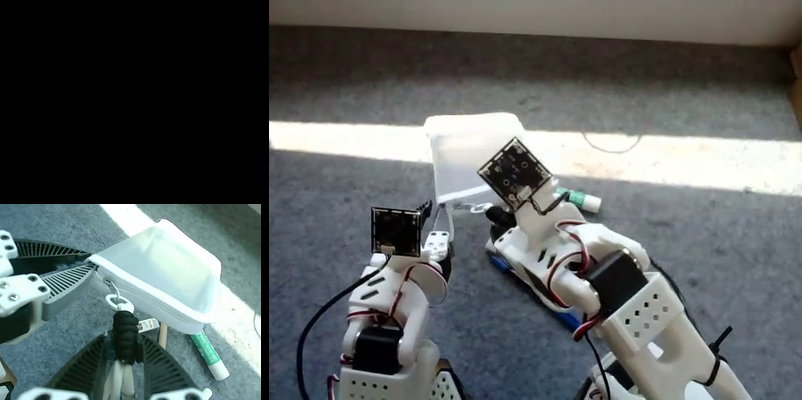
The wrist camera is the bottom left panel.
* **closer: the point at (239,281) or the green-and-white stick at (207,356):** green-and-white stick at (207,356)
* **depth of the point at (183,225) (cm):** 34.2
* **the point at (155,387) observed depth (cm):** 8.0
* **the point at (52,344) distance from viewpoint (cm):** 24.8
* **the point at (183,225) ↔ the point at (138,224) distance (cm):** 8.4
* **estimated depth of the point at (229,351) (cm):** 26.6
* **nearest to cam (the point at (31,246)|the point at (138,224)):** point at (31,246)
